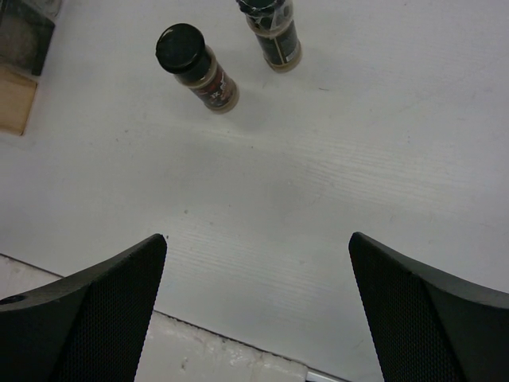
Not the length, the width: how wide is the jar near 183,53?
Answer: About 3.5 centimeters, judging by the image.
In this picture, how far from the camera is the jar near 183,53?
Answer: Approximately 23.9 centimeters.
